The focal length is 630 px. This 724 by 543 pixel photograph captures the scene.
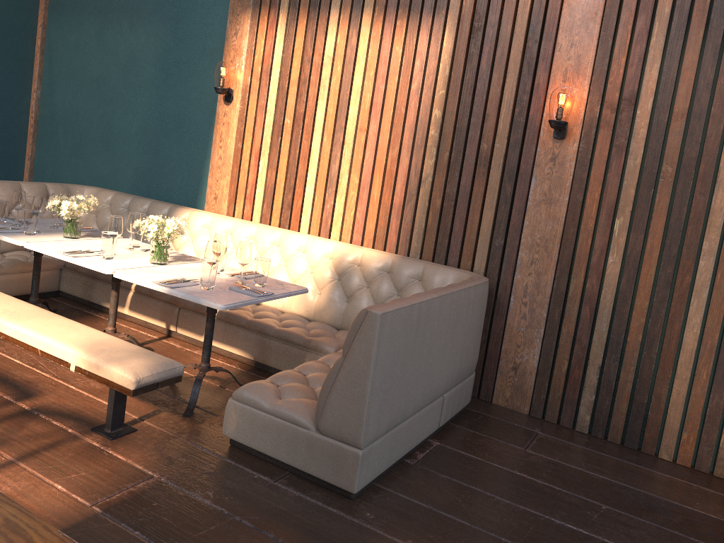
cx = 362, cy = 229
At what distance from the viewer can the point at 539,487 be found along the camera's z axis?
3.12m

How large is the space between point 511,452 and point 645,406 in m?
0.92

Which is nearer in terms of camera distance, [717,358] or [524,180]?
[717,358]

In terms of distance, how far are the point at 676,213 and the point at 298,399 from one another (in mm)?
2398

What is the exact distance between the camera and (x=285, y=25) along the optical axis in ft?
16.2

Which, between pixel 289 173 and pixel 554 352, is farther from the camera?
pixel 289 173

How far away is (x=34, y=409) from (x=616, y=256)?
334 centimetres

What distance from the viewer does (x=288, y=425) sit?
2858mm

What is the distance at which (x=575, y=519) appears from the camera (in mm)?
2866

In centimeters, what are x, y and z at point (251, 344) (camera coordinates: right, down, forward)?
(-74, 77, 417)

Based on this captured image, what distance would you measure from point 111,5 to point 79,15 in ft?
1.53

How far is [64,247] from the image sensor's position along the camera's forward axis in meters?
3.88

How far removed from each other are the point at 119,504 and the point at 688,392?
3118mm

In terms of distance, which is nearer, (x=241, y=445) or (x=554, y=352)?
(x=241, y=445)

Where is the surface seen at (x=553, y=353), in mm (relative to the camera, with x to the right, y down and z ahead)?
(1218, 793, 3985)

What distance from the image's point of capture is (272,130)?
504 cm

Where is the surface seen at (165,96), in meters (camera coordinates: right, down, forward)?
(-1.78, -1.21, 5.68)

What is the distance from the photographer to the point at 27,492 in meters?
2.45

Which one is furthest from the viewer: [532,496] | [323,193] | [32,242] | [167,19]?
[167,19]

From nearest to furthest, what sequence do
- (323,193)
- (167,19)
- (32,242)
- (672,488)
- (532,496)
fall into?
1. (532,496)
2. (672,488)
3. (32,242)
4. (323,193)
5. (167,19)

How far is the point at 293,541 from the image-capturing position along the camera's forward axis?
7.86 feet

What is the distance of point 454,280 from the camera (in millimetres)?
4090

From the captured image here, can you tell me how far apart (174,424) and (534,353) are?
7.39 feet
